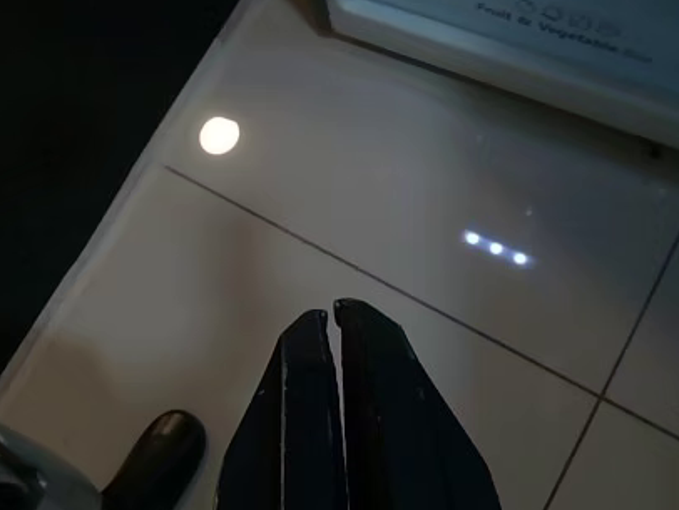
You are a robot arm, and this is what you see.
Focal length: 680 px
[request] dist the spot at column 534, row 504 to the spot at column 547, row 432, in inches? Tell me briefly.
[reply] It's about 2.6 inches.
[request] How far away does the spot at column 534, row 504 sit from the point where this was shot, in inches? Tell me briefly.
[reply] Around 25.8 inches.
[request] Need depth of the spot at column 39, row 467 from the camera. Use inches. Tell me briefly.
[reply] It's 15.2 inches away.
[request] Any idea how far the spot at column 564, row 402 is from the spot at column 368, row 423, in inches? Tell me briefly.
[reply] It comes to 25.3 inches.
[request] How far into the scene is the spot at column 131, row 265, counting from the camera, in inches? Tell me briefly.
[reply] Approximately 30.5 inches.
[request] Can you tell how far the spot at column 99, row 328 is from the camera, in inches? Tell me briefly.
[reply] Roughly 29.8 inches from the viewpoint.
